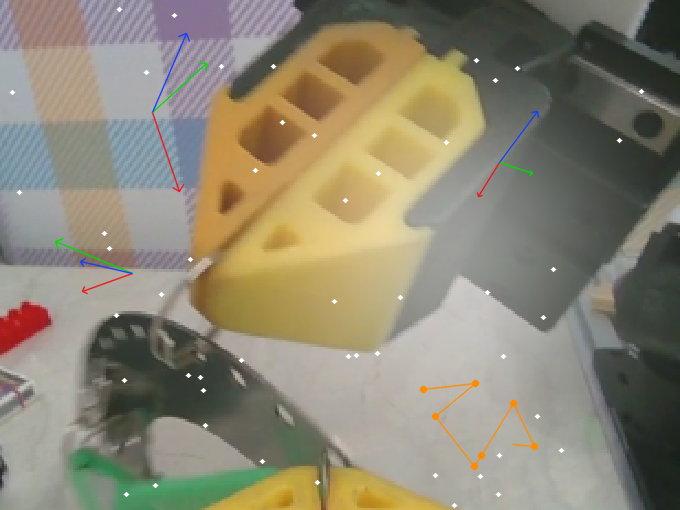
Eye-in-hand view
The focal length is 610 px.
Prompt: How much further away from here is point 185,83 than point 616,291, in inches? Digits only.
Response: 12.0

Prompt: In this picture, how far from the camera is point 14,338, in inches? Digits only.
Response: 23.0

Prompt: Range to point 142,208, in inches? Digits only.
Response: 31.0

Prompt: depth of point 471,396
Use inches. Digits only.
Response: 19.2

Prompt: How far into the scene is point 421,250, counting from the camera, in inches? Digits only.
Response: 4.1

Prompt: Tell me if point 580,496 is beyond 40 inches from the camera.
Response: no

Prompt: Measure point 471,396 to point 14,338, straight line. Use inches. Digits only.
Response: 17.3

